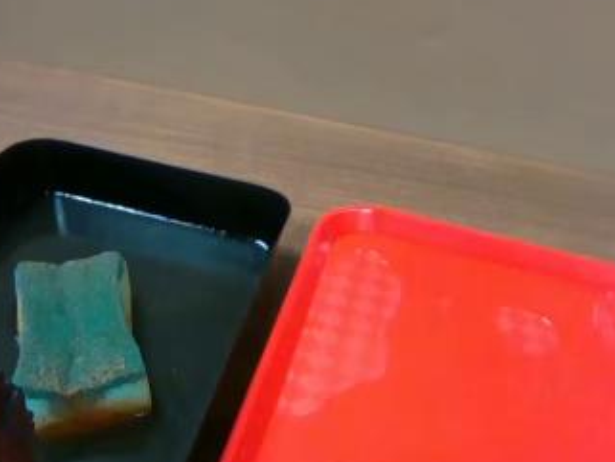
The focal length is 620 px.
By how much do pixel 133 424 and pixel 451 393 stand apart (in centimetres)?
16.0

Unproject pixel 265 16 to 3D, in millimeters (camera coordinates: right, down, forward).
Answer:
(-39, -201, 573)

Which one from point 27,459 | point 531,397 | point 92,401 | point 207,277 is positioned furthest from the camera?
point 207,277

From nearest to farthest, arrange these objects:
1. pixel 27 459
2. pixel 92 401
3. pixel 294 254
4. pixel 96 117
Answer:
pixel 27 459 < pixel 92 401 < pixel 294 254 < pixel 96 117

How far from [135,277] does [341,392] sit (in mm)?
139

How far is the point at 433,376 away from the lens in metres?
0.34

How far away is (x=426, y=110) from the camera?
603 millimetres

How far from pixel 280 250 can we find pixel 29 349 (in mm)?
178

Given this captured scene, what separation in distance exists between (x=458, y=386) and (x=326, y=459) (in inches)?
3.55

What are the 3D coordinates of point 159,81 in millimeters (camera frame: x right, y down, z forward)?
(-147, -150, 621)

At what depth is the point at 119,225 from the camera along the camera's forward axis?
0.41 meters

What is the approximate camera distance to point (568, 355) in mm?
368

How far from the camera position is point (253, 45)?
589 mm

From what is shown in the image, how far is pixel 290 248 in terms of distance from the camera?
1.395ft

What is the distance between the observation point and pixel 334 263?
411 millimetres

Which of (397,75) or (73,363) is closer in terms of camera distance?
(73,363)

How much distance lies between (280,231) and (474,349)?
0.14 meters

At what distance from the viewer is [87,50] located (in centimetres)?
61.3

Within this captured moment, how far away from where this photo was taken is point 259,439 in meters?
0.29

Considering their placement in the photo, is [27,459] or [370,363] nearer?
[27,459]

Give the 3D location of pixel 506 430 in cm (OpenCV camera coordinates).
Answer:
(10.1, 10.1, 31.5)

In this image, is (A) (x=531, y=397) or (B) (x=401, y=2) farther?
(B) (x=401, y=2)

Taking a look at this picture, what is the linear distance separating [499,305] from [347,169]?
18.9cm
